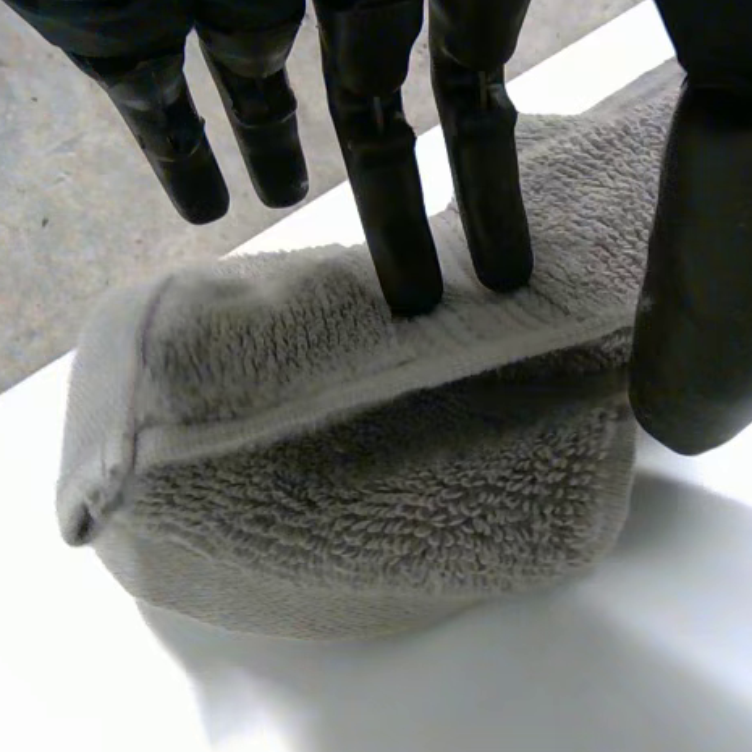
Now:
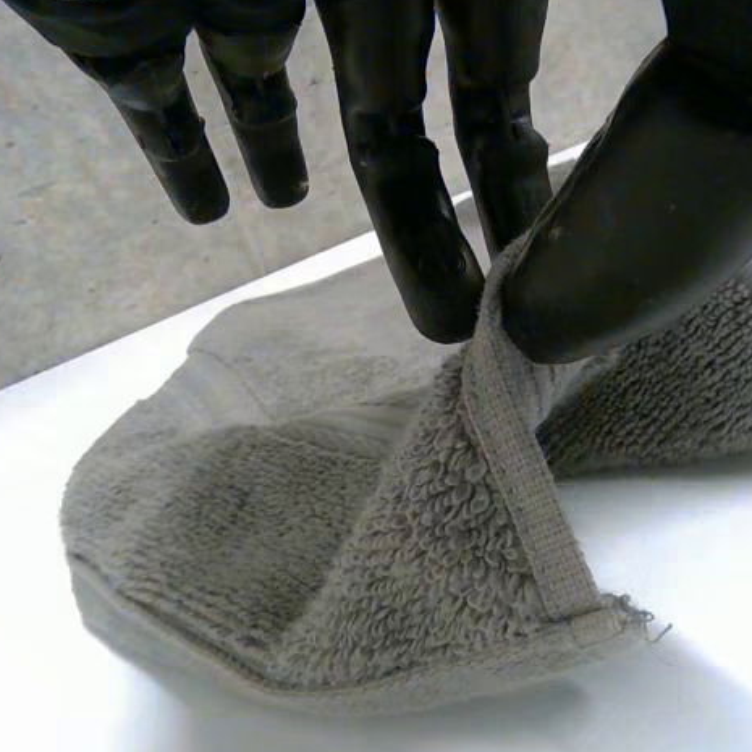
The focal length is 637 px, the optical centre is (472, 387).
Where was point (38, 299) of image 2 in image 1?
[90, 256]
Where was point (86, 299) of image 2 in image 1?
[135, 251]
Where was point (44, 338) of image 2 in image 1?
[103, 294]
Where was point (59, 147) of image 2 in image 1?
[81, 96]
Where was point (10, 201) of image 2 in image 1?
[45, 159]
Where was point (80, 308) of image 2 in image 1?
[131, 260]
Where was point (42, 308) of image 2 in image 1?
[96, 264]
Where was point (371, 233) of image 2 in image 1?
hidden
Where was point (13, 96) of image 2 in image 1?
[27, 46]
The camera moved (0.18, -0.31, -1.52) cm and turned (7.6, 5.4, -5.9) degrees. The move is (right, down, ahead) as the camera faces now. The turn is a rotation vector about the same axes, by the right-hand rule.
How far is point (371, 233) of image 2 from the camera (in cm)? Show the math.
In image 1: hidden, so can't triangulate
Depth by eye ≈ 74.0 cm
